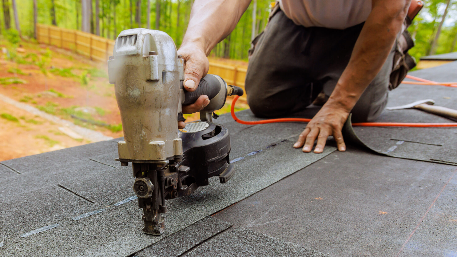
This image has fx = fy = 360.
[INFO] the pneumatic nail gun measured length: 258 mm
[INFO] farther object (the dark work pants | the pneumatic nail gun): the dark work pants
